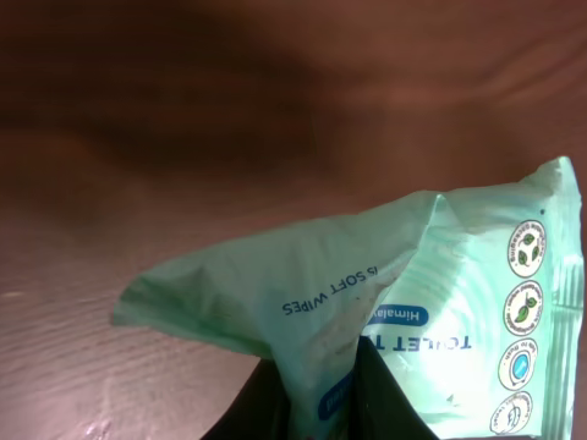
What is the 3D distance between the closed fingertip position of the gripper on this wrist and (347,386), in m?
0.022

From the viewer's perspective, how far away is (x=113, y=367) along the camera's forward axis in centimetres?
18.0

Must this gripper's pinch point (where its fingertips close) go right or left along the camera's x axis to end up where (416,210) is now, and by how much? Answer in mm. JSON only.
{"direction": "right", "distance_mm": 27}

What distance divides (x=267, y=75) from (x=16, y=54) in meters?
0.105

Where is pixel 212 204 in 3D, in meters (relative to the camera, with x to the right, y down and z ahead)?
(-0.039, -0.007, 0.194)

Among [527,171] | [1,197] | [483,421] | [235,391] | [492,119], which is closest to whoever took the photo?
[483,421]

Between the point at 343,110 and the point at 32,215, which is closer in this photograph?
the point at 32,215

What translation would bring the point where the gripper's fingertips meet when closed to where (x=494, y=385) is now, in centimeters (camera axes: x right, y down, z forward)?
(4.8, 0.8, 0.3)

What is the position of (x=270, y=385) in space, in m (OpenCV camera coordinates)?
(-0.004, 0.029, 0.070)

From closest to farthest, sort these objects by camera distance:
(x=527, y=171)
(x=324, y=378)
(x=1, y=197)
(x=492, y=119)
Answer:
1. (x=324, y=378)
2. (x=1, y=197)
3. (x=492, y=119)
4. (x=527, y=171)

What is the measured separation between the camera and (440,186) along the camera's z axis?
259 mm

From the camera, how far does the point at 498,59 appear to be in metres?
0.278

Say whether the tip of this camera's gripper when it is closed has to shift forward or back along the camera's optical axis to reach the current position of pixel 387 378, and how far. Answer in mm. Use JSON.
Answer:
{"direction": "back", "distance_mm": 23}

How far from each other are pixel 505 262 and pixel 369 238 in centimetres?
4.0

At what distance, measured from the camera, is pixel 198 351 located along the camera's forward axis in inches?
7.71

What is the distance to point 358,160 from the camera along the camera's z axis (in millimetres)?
230

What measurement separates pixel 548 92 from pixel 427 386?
0.311m

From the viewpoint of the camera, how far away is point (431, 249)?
92mm

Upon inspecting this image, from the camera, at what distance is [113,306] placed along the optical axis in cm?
17.9

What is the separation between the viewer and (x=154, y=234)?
0.603ft

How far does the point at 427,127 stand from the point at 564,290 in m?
0.160

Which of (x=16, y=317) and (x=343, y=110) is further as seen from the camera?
(x=343, y=110)

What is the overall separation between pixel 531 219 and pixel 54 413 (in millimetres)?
197

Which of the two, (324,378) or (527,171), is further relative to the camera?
(527,171)

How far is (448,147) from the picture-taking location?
261mm

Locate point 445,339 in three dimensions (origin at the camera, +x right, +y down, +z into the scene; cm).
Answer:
(3.5, 2.8, 9.0)

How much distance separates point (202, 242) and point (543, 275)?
14.3 cm
